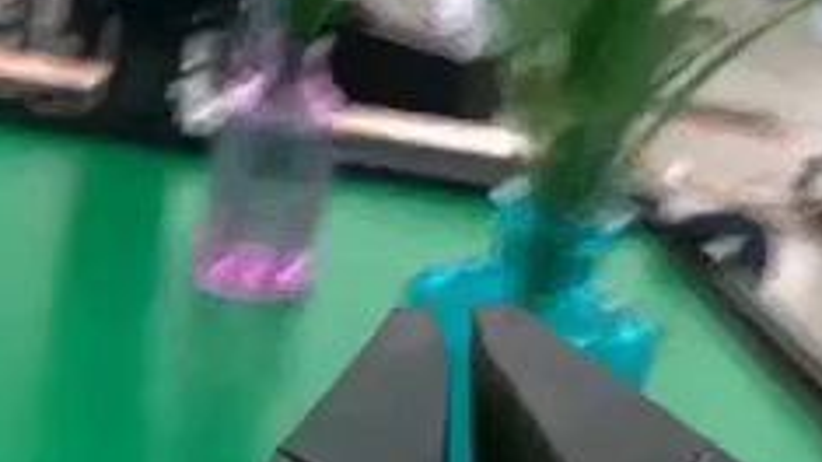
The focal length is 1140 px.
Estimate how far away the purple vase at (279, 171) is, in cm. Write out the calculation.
Physical size ≈ 6.0 cm
Edges: (215, 160), (332, 180)
Size in the image = √((332 - 215)² + (180 - 160)²) = 119 px
Distance = focal length × physical size / size in the image = 1140 × 6.0 / 119 = 57.5 cm
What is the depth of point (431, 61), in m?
2.437
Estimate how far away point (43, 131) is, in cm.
74.6
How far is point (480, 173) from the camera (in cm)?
81.9
